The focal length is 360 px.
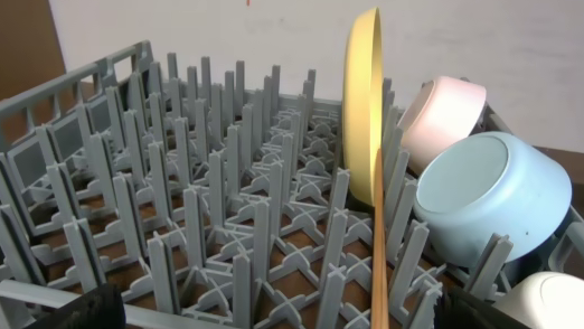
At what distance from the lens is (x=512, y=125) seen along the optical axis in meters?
0.57

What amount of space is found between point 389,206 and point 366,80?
0.457ft

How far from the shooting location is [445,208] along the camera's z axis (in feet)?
0.95

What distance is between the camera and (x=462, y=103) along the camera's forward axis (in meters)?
0.37

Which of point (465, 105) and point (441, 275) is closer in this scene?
point (441, 275)

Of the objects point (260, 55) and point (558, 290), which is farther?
point (260, 55)

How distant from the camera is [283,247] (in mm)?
327

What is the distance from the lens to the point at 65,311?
7.2 centimetres

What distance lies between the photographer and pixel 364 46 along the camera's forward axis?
28.4cm

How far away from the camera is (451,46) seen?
0.54 m

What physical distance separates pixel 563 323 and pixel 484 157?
151 millimetres

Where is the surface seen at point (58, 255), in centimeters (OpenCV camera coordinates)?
(-20.1, 7.8, 30.2)

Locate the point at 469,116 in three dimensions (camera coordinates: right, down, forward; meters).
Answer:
(0.172, -0.046, 0.359)

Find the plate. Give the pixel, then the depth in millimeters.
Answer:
[360,97], 280 millimeters

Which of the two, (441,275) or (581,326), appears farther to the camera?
(441,275)

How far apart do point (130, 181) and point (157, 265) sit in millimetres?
80

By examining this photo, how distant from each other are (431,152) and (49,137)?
370mm

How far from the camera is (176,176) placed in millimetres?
416
